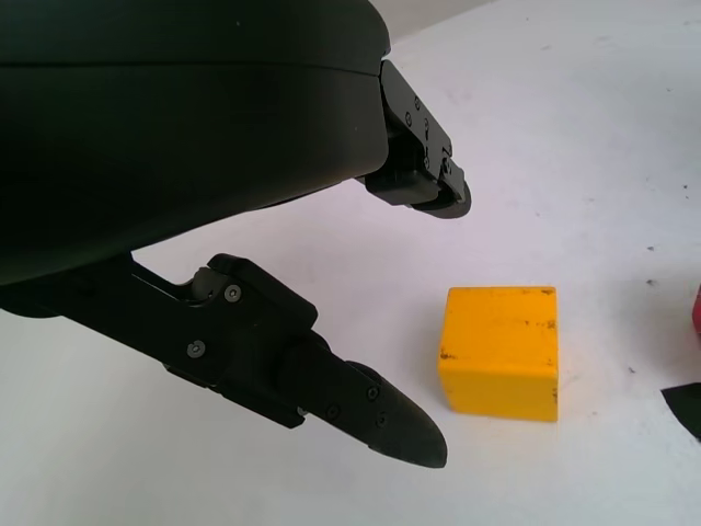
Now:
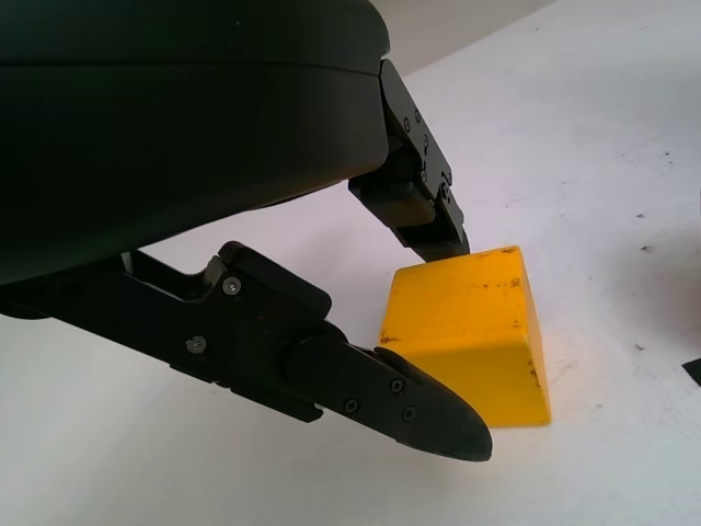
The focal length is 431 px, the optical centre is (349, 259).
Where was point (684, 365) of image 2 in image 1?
[662, 390]
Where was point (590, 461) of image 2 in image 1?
[581, 456]
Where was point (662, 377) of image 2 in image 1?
[644, 397]
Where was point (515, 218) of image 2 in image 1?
[540, 229]
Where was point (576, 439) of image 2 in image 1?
[573, 438]
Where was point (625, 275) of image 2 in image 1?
[630, 304]
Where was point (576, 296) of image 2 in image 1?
[587, 317]
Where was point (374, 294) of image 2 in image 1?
[408, 284]
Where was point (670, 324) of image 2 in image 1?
[659, 354]
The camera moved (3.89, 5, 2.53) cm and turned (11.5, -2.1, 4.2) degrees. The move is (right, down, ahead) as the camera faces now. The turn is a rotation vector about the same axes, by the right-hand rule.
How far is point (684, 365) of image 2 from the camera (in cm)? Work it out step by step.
Match in image 1: (662, 390)
Lens distortion: small
With the camera's turn undone = (662, 390) rotated by (-11.5, 2.1, -4.2) degrees = (728, 470)
Parallax in y = 470 - 365 = 105 px
Pixels from centre = 470 - 259 = 211 px
Depth = (focal length · move down - pixels from centre · move ahead) / parallax = (431 · 5 - 211 · 2.53) / 105 = (2155 - 533.83) / 105 = 1621.17 / 105 = 15.4 cm
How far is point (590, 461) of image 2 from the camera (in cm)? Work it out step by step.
Match in image 1: (581, 456)
Lens distortion: small
With the camera's turn undone = (581, 456) rotated by (-11.5, 2.1, -4.2) degrees = (651, 557)
Parallax in y = 557 - 461 = 96 px
Pixels from centre = 557 - 259 = 298 px
Depth = (focal length · move down - pixels from centre · move ahead) / parallax = (431 · 5 - 298 · 2.53) / 96 = (2155 - 753.94) / 96 = 1401.06 / 96 = 14.6 cm
